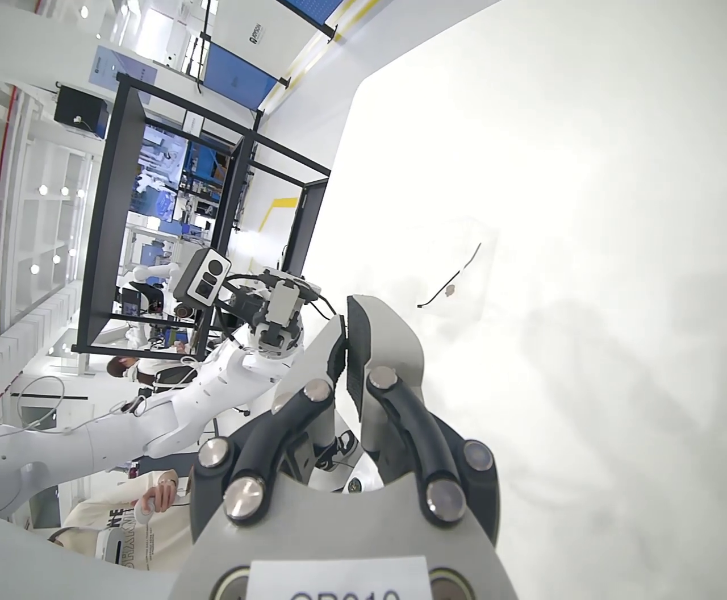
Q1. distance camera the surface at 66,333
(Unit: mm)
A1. 3076mm

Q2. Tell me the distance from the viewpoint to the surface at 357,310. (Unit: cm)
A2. 10.9cm

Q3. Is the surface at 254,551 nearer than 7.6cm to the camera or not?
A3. yes

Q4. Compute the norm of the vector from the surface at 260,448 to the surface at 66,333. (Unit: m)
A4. 4.582m

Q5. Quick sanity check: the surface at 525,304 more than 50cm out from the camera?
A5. no

